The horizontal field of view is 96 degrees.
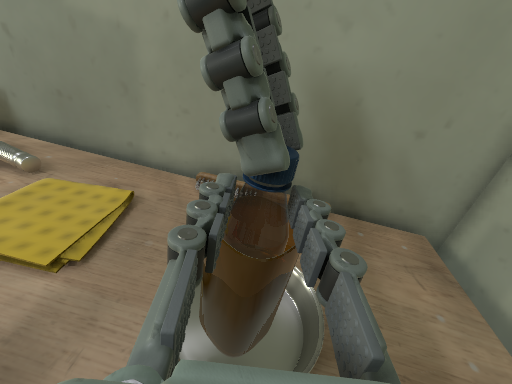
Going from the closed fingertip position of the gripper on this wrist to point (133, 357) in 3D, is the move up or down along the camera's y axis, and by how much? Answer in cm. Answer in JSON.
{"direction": "down", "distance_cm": 3.1}

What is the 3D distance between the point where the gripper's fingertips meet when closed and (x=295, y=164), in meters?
0.04

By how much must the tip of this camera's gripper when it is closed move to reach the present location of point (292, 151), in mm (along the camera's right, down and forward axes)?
(18, -34, -9)

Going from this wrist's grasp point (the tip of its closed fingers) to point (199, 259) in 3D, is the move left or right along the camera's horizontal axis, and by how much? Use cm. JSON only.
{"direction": "left", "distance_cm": 2.7}

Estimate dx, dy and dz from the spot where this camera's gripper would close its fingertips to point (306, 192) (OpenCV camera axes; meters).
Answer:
(0.029, -0.009, 0.004)

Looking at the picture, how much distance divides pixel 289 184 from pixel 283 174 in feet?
0.05

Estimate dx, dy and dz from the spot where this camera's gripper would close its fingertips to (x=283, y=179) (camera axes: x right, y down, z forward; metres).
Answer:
(0.012, -0.017, -0.016)

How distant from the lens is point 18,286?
23.2 cm

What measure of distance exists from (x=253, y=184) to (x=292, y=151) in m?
0.03

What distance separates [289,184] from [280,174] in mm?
17

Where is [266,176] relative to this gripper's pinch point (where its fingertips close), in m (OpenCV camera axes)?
(0.002, -0.018, -0.019)

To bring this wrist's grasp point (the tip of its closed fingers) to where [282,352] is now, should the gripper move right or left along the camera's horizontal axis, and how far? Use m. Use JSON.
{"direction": "right", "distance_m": 0.020}

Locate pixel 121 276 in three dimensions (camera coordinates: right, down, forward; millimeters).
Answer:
(-152, 95, 261)

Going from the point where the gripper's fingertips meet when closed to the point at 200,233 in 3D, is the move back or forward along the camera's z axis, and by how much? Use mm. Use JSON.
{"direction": "back", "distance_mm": 56}

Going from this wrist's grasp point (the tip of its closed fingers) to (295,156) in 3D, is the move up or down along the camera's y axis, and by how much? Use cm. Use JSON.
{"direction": "up", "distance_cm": 3.0}

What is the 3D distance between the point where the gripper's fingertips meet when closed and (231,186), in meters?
0.02

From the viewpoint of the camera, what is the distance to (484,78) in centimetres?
33.7

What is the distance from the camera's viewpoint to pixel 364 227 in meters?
0.44

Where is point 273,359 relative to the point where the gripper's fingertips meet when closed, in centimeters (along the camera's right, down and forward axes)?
(1.1, 13.8, 5.5)

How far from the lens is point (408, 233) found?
44.7 centimetres
